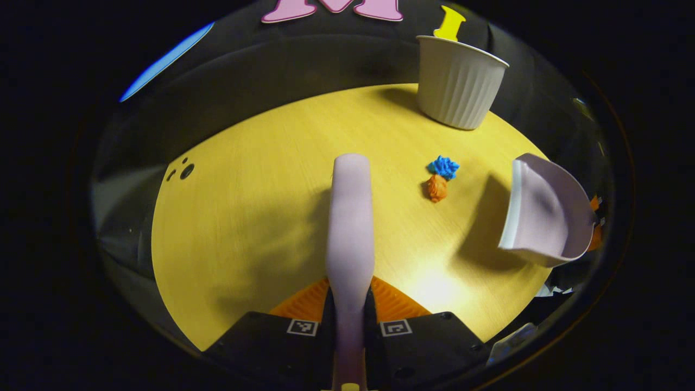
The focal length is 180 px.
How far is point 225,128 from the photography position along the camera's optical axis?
32.4 centimetres

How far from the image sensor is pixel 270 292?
158mm

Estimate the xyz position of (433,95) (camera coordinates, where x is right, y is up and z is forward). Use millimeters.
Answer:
(178, 241, 265)

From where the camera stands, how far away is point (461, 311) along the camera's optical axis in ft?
0.421

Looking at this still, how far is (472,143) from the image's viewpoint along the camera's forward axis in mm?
269

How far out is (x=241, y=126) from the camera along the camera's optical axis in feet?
1.068

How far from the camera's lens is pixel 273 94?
1.009 feet

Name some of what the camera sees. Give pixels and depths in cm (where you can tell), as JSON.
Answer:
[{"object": "small pale-lilac broom", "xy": [350, 228]}, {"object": "white ribbed garbage bin", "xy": [459, 81]}, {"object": "yellow desktop", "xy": [244, 217], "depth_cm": 20.9}, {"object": "dustpan", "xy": [545, 214]}]

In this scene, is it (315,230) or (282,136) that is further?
(282,136)

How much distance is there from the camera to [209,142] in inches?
12.39

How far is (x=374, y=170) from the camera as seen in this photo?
238 mm

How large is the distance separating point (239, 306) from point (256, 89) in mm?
450

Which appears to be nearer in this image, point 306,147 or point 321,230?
point 321,230

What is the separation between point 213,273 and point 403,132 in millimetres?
404

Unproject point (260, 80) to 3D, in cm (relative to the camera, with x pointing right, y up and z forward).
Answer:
(-18.8, 29.0, 25.5)

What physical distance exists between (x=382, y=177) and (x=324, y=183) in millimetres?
79

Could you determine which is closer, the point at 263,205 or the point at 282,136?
the point at 263,205
